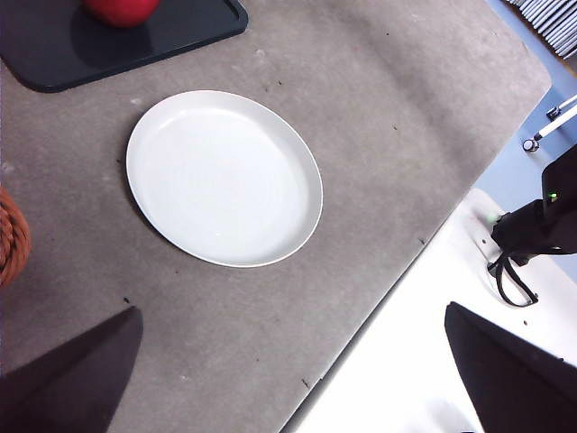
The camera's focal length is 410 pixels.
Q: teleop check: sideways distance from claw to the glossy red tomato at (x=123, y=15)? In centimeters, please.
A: left by 16.6
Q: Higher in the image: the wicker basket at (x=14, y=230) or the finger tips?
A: the wicker basket at (x=14, y=230)
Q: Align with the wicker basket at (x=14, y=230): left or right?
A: left
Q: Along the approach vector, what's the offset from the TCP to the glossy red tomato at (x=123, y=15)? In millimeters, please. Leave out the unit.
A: 331
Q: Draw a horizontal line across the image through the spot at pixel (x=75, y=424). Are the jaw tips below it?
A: no
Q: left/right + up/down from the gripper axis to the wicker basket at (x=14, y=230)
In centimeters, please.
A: left by 16.7 / down by 2.2
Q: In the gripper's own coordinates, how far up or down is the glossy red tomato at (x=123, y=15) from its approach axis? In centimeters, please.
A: up by 11.4
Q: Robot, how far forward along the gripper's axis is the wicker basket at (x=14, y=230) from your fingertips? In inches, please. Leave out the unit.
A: 4.7
